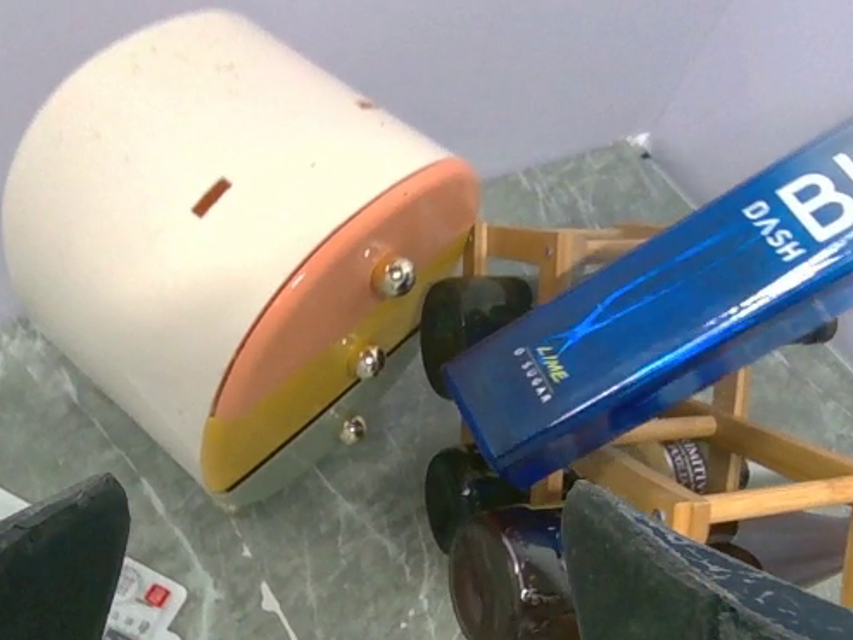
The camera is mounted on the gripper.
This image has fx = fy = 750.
Prompt: Compared with 10 cm, is the round cream-and-orange drawer box at x=239, y=218 narrower?
A) No
B) Yes
Response: A

Prompt: Which direction must the blue box at x=793, y=249 be moved, horizontally, to be centred in the photograph?
A) right
B) left
Response: B

Prompt: Compared with the round cream-and-orange drawer box at x=239, y=218, is the blue box at x=793, y=249 on the right or the left in the picture?
A) right
B) left
Response: A

